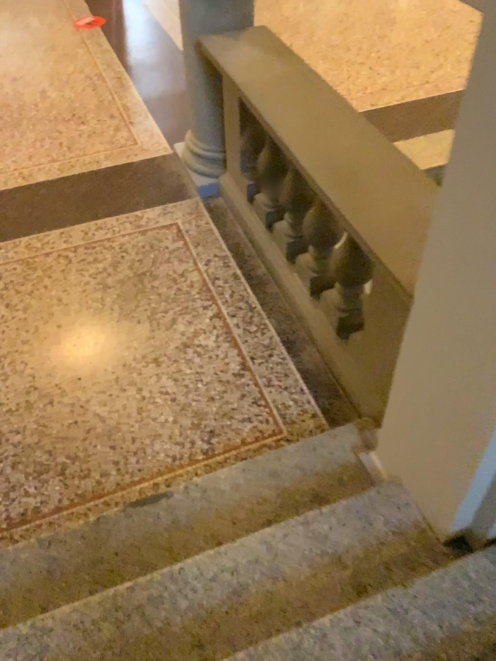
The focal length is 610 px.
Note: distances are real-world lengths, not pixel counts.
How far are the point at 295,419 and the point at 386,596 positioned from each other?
978 mm

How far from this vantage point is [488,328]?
129 centimetres

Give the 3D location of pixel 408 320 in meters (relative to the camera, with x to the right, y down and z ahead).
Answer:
(0.41, -0.03, 1.57)

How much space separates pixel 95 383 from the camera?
2.67 meters

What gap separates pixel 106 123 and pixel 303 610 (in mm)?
3691

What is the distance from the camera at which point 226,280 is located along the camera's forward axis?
3105mm

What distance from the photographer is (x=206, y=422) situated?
251 cm

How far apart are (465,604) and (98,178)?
317 cm

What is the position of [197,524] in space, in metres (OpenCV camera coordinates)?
(-0.16, 0.64, 2.01)

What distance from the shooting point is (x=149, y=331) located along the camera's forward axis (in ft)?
9.44

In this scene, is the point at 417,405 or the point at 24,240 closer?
the point at 417,405

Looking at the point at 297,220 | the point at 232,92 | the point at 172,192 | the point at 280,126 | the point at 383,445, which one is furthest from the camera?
the point at 172,192

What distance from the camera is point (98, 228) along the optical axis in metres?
3.44

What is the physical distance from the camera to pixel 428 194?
207 centimetres

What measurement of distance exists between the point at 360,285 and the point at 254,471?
85 centimetres

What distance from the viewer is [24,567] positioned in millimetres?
1950

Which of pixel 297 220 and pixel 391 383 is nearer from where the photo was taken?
pixel 391 383

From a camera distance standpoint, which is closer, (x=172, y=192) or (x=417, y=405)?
(x=417, y=405)

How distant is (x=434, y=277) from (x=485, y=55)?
51 centimetres

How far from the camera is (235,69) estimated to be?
2735 millimetres

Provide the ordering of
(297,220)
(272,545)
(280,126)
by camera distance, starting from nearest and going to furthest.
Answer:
(272,545) < (280,126) < (297,220)

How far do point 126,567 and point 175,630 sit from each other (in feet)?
1.03

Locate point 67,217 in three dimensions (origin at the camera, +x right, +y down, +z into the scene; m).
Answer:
(-1.05, -0.65, 3.51)
